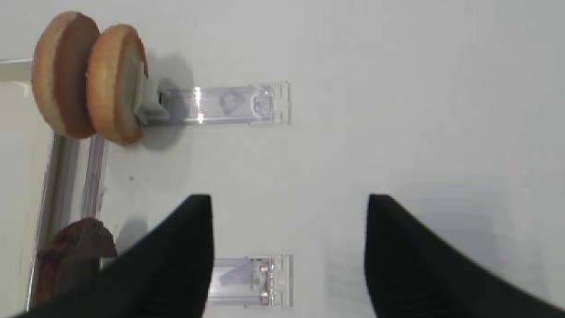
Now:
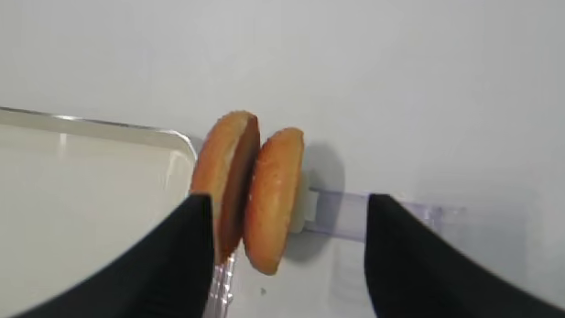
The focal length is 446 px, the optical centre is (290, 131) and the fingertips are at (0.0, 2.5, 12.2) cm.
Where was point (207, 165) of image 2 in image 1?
[40, 45]
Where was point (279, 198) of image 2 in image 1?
[106, 68]
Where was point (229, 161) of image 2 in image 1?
[57, 39]
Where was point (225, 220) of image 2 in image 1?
[62, 90]
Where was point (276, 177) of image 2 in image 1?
[101, 50]
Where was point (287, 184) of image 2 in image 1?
[110, 55]
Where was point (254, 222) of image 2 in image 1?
[89, 89]
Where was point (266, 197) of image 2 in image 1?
[96, 69]
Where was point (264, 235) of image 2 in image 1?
[96, 96]
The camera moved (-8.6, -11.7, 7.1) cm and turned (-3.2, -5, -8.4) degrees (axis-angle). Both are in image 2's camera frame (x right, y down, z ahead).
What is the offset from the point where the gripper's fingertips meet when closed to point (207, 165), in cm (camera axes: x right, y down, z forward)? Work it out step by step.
Match in image 1: (40, 45)
Lens distortion: small
Without the rotation = (40, 45) rotated by (3.2, 5, 8.4) degrees = (102, -9)
Disparity in y = -9 - 165 = -174 px
Pixels from centre = -9 - 131 = -140 px
Depth = (focal length × move down - pixels from centre × move ahead) / disparity = (446 × (-11.7) - (-140) × 7.1) / (-174) = (-5218.2 - (-994)) / (-174) = -4224.2 / (-174) = 24.3 cm
Right of the camera = (x - centre x) × depth / focal length = (207 - 290) × 24.3 / 446 = -4.5 cm
Down from the camera = (y - centre y) × depth / focal length = (165 - 131) × 24.3 / 446 = 1.9 cm
Offset = (right, down, depth) - fingertips = (-4.5, 1.9, 24.3) - (0.0, 2.5, 12.2) = (-4.5, -0.6, 12.1) cm
Between the fingers? no
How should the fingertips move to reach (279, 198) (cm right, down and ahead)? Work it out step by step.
Match in image 1: (106, 68)
Lens distortion: small
Without the rotation = (106, 68) rotated by (3.2, 5, 8.4) degrees = (161, 22)
Disparity in y = 22 - 198 = -176 px
Pixels from centre = 22 - 131 = -109 px
Depth = (focal length × move down - pixels from centre × move ahead) / disparity = (446 × (-11.7) - (-109) × 7.1) / (-176) = (-5218.2 - (-773.9)) / (-176) = -4444.3 / (-176) = 25.3 cm
Right of the camera = (x - centre x) × depth / focal length = (279 - 290) × 25.3 / 446 = -0.6 cm
Down from the camera = (y - centre y) × depth / focal length = (198 - 131) × 25.3 / 446 = 3.8 cm
Offset = (right, down, depth) - fingertips = (-0.6, 3.8, 25.3) - (0.0, 2.5, 12.2) = (-0.6, 1.3, 13.1) cm
Between the fingers? no
